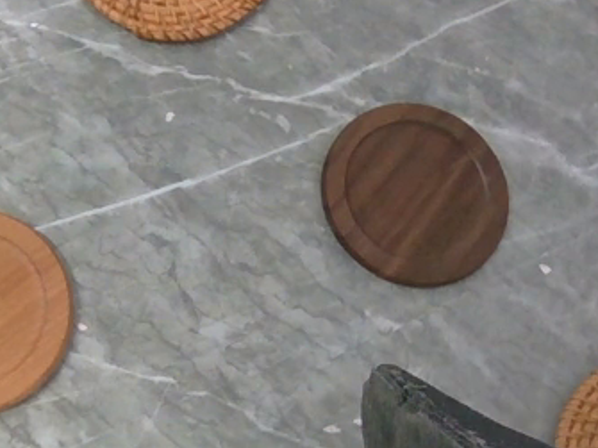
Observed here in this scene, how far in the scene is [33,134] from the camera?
1.134 ft

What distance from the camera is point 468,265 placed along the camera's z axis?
373mm

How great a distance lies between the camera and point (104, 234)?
340mm

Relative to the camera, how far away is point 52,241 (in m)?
0.333

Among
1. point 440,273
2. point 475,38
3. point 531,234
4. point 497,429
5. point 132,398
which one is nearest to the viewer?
point 497,429

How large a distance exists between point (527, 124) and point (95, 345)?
9.39 inches

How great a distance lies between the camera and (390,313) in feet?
1.189

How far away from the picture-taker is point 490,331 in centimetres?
37.2

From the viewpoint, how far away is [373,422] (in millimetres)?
144

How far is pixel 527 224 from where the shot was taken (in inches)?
15.50

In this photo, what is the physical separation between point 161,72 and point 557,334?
0.222 meters

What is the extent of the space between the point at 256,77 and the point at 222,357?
0.451ft

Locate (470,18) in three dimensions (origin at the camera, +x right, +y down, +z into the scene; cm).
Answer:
(8.4, -10.3, 42.2)

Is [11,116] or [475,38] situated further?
[475,38]

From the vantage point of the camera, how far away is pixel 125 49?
14.57 inches

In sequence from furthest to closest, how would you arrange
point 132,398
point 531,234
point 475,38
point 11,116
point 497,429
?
point 475,38
point 531,234
point 11,116
point 132,398
point 497,429

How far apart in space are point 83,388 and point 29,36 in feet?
0.555

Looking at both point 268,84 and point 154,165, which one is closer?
point 154,165

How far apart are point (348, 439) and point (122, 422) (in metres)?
0.099

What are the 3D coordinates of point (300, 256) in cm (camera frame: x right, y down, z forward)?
(-0.1, 1.5, 36.0)

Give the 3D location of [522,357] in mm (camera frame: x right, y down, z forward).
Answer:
(100, 62, 372)

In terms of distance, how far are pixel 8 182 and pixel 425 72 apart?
0.692ft

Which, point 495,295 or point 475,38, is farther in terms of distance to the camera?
point 475,38
